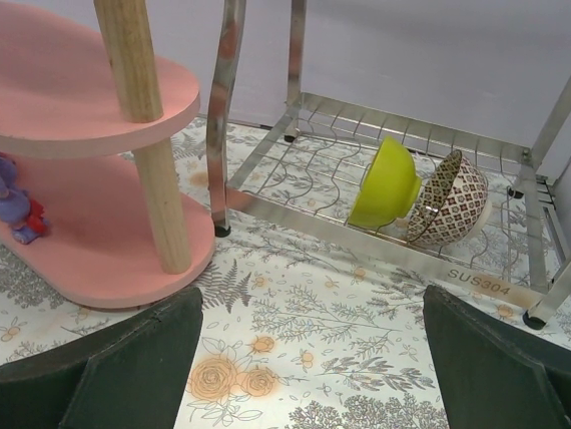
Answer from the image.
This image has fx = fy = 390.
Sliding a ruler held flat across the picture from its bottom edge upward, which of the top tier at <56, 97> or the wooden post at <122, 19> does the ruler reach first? The top tier.
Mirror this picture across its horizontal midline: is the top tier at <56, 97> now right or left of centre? Left.
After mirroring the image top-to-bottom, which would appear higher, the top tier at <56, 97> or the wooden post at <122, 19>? The top tier.
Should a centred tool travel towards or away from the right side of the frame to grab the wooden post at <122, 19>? Away from.
